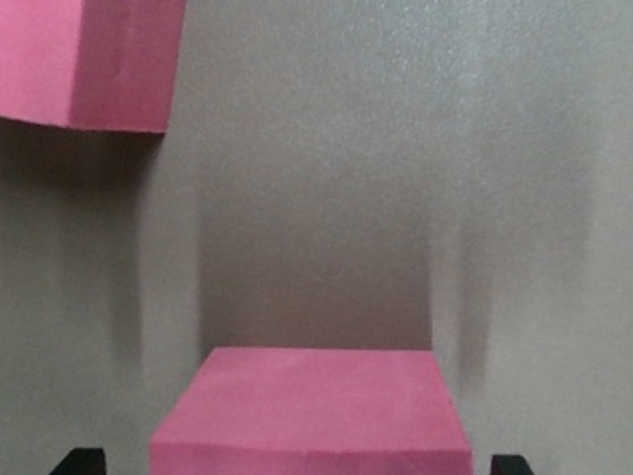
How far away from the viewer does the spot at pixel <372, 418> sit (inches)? The camera is 5.2 inches from the spot at pixel <372, 418>.
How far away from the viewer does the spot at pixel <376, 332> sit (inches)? The camera is 7.0 inches from the spot at pixel <376, 332>.
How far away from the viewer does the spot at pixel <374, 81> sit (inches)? The camera is 6.6 inches from the spot at pixel <374, 81>.
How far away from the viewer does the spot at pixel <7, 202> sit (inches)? The camera is 7.0 inches from the spot at pixel <7, 202>.
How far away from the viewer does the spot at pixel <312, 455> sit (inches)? The camera is 4.7 inches from the spot at pixel <312, 455>.
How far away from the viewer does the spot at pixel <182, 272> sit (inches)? The camera is 7.0 inches from the spot at pixel <182, 272>.
